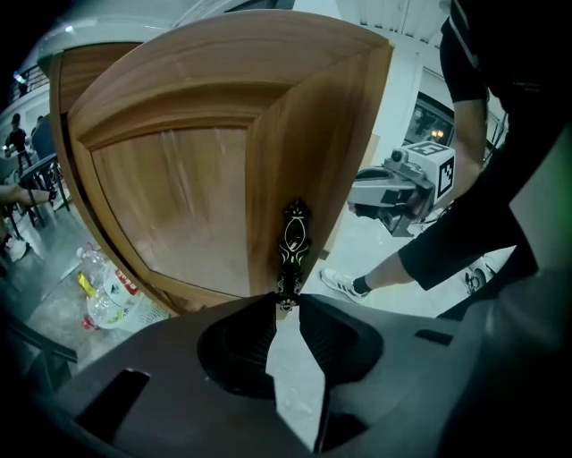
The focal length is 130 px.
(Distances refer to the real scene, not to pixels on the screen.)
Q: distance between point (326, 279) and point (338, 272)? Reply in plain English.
Around 11.6 centimeters, point to point.
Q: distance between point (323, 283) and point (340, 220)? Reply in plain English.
Around 56.2 centimeters, point to point.
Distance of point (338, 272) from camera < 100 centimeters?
Yes.
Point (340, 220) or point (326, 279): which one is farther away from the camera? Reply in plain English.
It would be point (340, 220).
